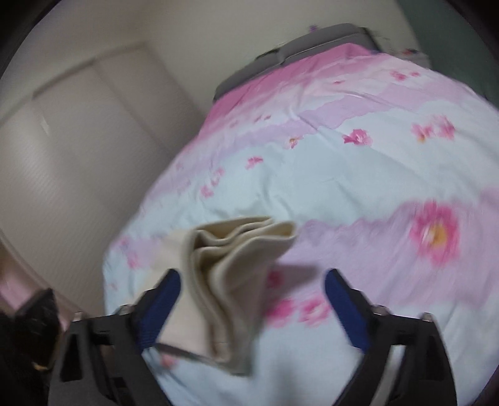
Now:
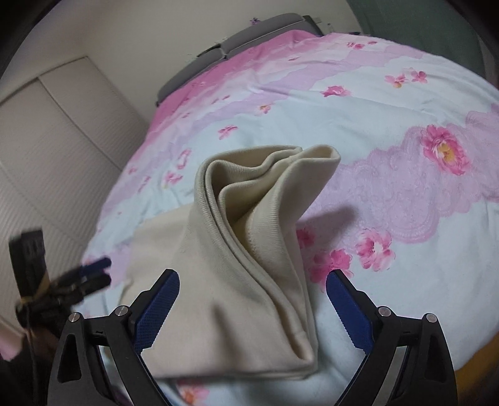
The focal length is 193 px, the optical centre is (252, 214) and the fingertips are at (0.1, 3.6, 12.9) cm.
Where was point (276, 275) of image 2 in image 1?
[223, 306]
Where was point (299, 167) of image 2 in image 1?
[255, 243]
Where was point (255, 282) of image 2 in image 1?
[204, 308]
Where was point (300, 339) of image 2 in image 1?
[222, 346]
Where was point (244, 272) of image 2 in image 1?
[199, 301]
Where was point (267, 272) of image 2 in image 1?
[217, 303]
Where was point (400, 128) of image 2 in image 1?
[393, 201]
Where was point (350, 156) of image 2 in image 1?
[337, 220]
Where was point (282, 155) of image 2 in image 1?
[250, 227]
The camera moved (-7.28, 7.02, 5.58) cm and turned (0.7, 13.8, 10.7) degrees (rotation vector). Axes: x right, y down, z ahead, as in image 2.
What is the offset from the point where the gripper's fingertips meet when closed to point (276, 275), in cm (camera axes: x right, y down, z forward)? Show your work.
Same point in image 1: (223, 306)
Lens distortion: small
Without the rotation = (223, 306) rotated by (-0.7, -13.8, -10.7) degrees = (192, 323)
Disparity in x = 192 - 276 = -84 px
Pixels from centre = 192 - 252 = -60 px
Depth = (focal length * move right - pixels from centre * move ahead) / disparity = (193 * (-7.28) - (-60) * 5.58) / (-84) = (-1405.04 - (-334.8)) / (-84) = -1070.24 / (-84) = 12.7 cm
Right of the camera ~ 1.7 cm
Down from the camera ~ 4.2 cm
From the fingertips = (right, down, depth) - fingertips = (1.7, 4.2, 12.7) - (0.1, 3.6, 12.9) = (1.6, 0.6, -0.2) cm
Between the fingers? yes
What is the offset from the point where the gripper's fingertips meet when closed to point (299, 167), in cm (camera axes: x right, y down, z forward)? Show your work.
Same point in image 1: (255, 243)
Lens distortion: small
Without the rotation = (255, 243) rotated by (-0.7, -13.8, -10.7) degrees = (214, 249)
Disparity in x = 214 - 299 = -85 px
Pixels from centre = 214 - 252 = -38 px
Depth = (focal length * move right - pixels from centre * move ahead) / disparity = (193 * (-7.28) - (-38) * 5.58) / (-85) = (-1405.04 - (-212.04)) / (-85) = -1193 / (-85) = 14.0 cm
Right of the camera ~ 3.6 cm
Down from the camera ~ -3.6 cm
From the fingertips = (right, down, depth) - fingertips = (3.6, -3.6, 14.0) - (0.1, 3.6, 12.9) = (3.5, -7.2, 1.1) cm
Between the fingers? no
